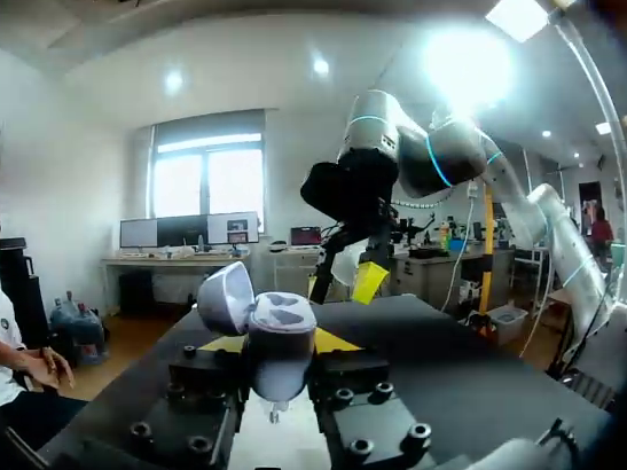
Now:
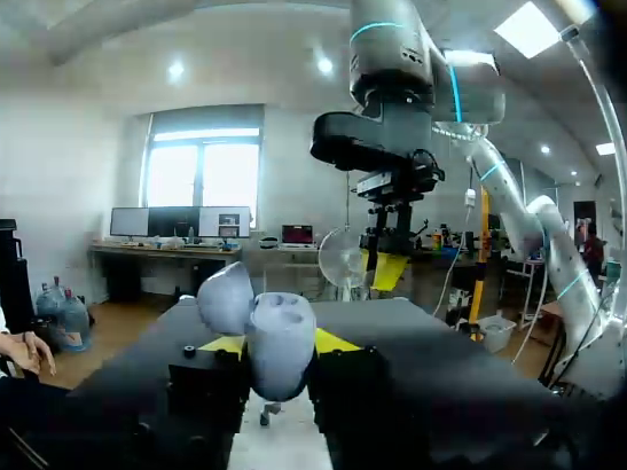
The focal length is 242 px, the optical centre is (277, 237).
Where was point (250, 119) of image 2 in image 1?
[251, 125]
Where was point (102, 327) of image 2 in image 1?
[117, 339]
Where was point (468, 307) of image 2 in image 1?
[478, 299]
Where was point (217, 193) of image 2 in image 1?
[223, 200]
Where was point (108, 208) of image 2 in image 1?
[116, 221]
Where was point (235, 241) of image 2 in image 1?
[245, 246]
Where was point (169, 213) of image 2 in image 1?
[177, 223]
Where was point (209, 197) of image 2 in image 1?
[215, 205]
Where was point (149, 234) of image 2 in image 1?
[159, 244]
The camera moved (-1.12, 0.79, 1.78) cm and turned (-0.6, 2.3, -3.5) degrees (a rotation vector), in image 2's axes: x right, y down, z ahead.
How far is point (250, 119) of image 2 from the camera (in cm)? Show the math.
Same point in image 1: (251, 125)
Lens distortion: too large to triangulate
Estimated depth ≈ 279.4 cm
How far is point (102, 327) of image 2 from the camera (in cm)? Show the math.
Same point in image 1: (117, 339)
Lens distortion: too large to triangulate
Estimated depth ≈ 166.6 cm
